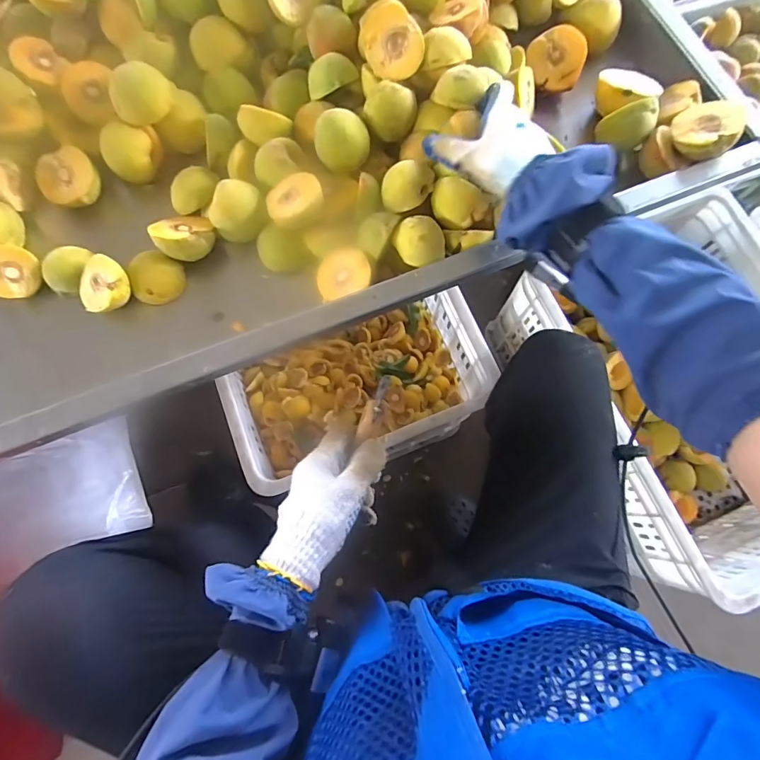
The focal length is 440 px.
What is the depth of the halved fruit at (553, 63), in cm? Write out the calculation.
Endpoints: (558, 24), (557, 93)
Physical span ≈ 8.6 cm
Span in pixels = sqrt((558 - 557)^2 + (93 - 24)^2) = 69 px
Depth = focal length * physical span / span in pixels = 440 * 8.6 / 69 = 54.8 cm
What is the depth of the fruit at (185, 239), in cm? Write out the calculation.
Endpoints: (148, 235), (216, 235)
Physical span ≈ 7.2 cm
Span in pixels = 216 - 148 = 68 px
Depth = focal length * physical span / span in pixels = 440 * 7.2 / 68 = 46.6 cm
